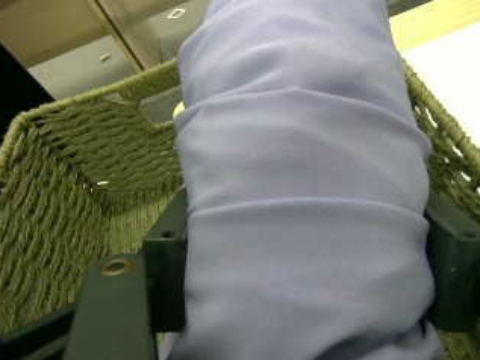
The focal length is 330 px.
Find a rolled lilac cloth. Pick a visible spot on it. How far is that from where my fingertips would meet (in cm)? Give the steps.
Where the fingertips would meet: pixel (302, 203), depth ≈ 11.4 cm
Rolled lilac cloth: pixel (302, 188), depth ≈ 6.7 cm
Forward = object depth − fingertip depth = 6.7 − 11.4 = -4.7 cm
Right of the fingertips ≈ -0.4 cm
Down from the fingertips ≈ -0.6 cm
Total distance = √(forward² + right² + down²) = √((-4.7)² + (-0.4)² + (-0.6)²) = 4.8 cm
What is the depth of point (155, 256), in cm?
7.3
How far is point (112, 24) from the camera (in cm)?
137.4
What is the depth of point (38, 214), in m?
0.230
